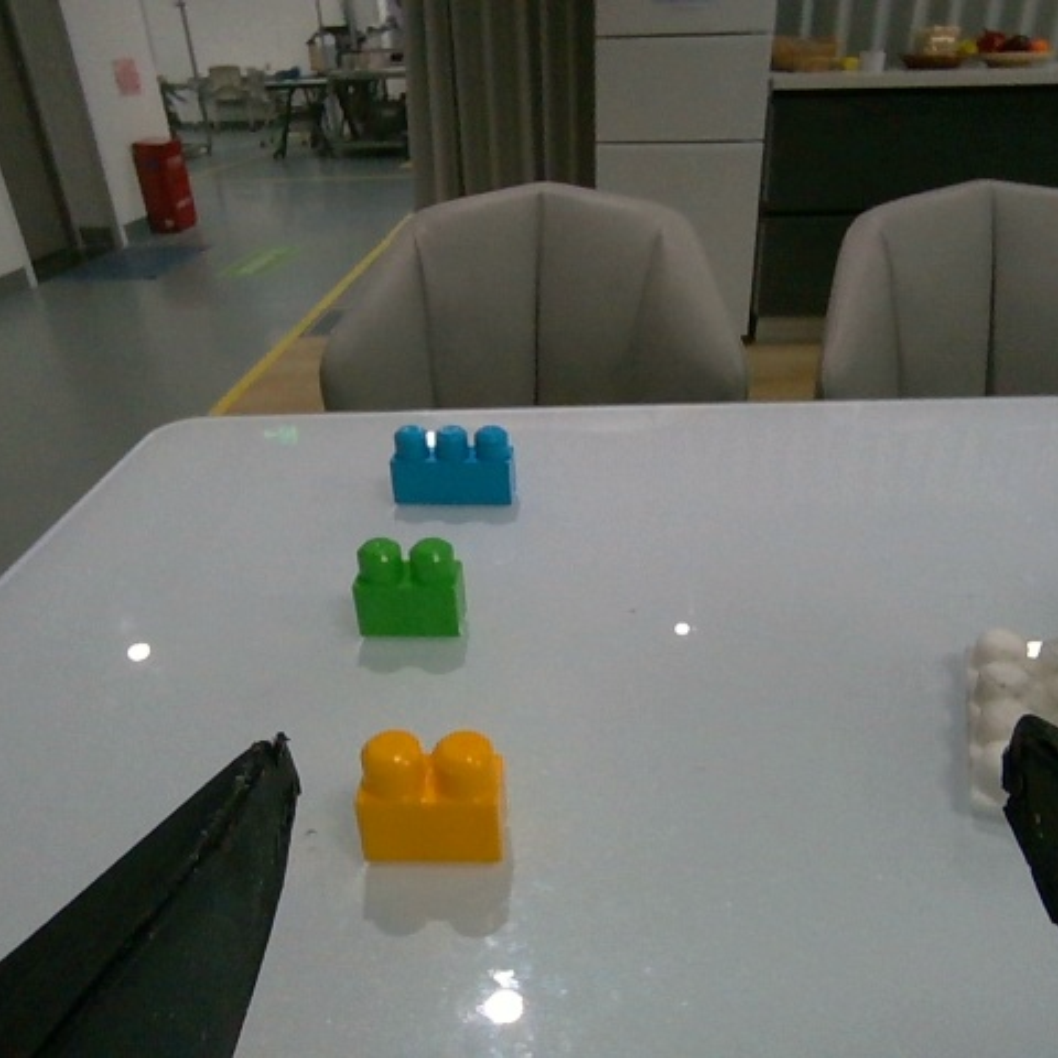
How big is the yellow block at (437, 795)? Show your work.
Physical span ≈ 6.4 cm
Opposite edges: (358, 795), (503, 795)
Apparent span = 503 − 358 = 145 px
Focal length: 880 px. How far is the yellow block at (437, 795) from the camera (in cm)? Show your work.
Depth = focal length × physical span / apparent span = 880 × 6.4 / 145 = 38.8 cm
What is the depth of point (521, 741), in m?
0.47
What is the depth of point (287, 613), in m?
0.58
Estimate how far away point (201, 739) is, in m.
0.48
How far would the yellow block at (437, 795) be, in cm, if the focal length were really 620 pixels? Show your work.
Depth = focal length × physical span / apparent span = 620 × 6.4 / 145 = 27.4 cm
